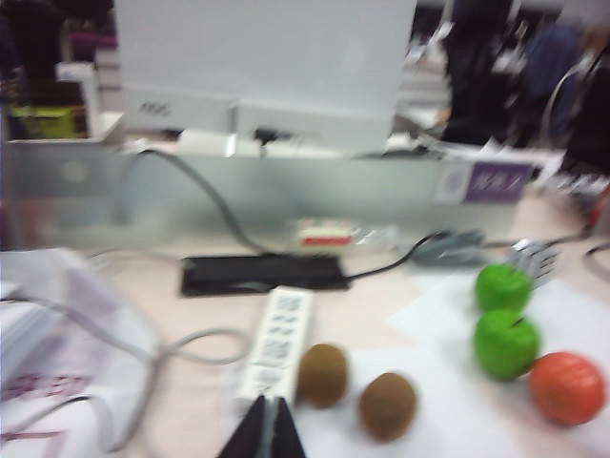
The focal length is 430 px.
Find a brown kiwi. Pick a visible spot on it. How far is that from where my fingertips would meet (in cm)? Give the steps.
Where the fingertips would meet: at (270, 403), depth ≈ 9.5 cm
Brown kiwi: at (388, 401), depth ≈ 43.1 cm
Ahead = object depth - fingertip depth = 43.1 - 9.5 = 33.6 cm
Right of the fingertips ≈ 8.4 cm
Down from the fingertips ≈ 13.2 cm
Total distance = √(ahead² + right² + down²) = √(33.6² + 8.4² + 13.2²) = 37.1 cm
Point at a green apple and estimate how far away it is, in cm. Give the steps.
Location: (507, 341)
Opposite edges: (507, 309), (507, 379)
Size in pixels = 379 - 309 = 70 px
True size ≈ 8.3 cm
Distance from the camera = focal length · true size / size in pixels = 430 · 8.3 / 70 = 51.0 cm
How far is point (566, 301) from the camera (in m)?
0.71
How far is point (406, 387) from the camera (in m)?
0.45
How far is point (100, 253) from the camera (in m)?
0.70
